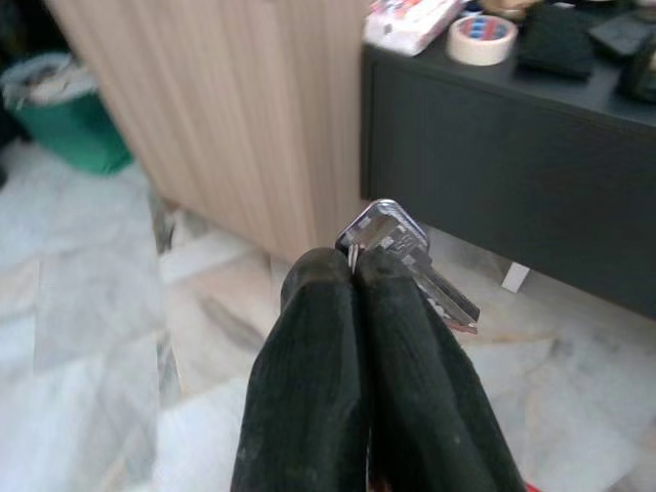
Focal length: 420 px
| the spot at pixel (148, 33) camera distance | 0.671 metres. |
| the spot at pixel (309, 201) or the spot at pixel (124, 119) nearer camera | The spot at pixel (309, 201). |
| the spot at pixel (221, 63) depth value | 0.618 metres. |
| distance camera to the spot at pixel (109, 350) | 0.982 metres. |
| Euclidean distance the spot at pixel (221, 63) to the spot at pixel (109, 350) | 0.733 metres. |
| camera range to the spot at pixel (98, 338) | 1.002 metres. |
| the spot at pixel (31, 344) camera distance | 1.003 metres. |
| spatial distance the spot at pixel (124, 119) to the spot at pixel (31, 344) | 0.591 metres. |
